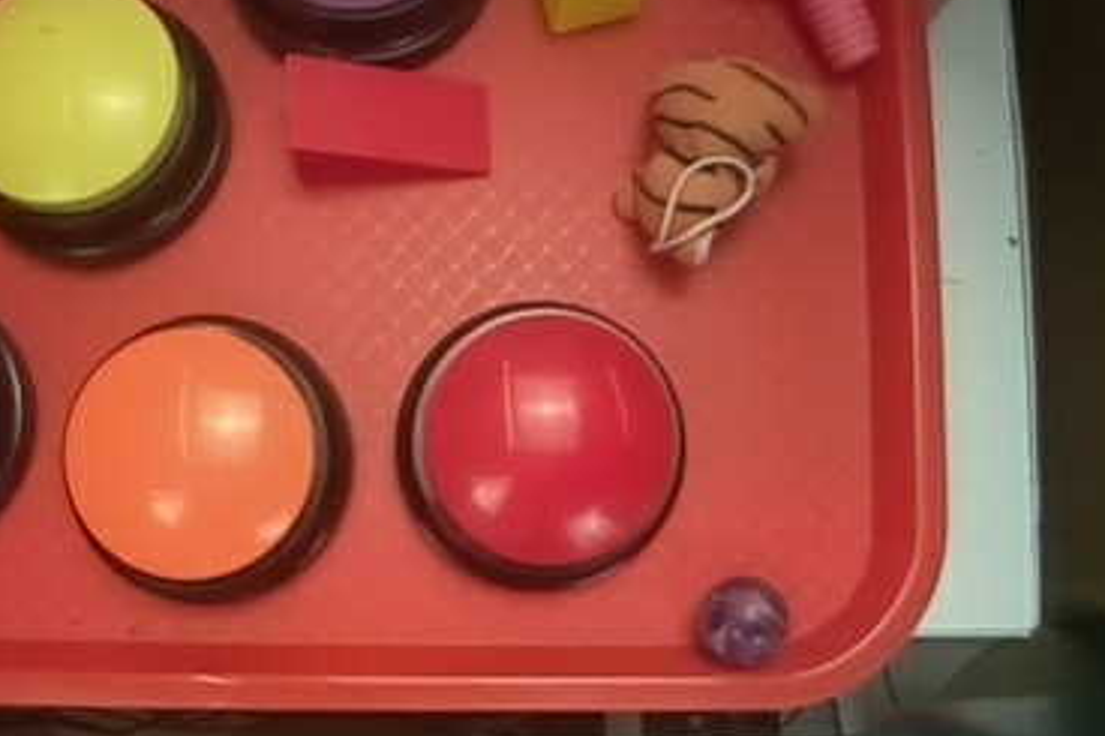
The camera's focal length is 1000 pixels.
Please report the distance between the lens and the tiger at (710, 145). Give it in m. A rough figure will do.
0.29 meters
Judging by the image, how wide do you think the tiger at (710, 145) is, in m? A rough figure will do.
0.06 meters
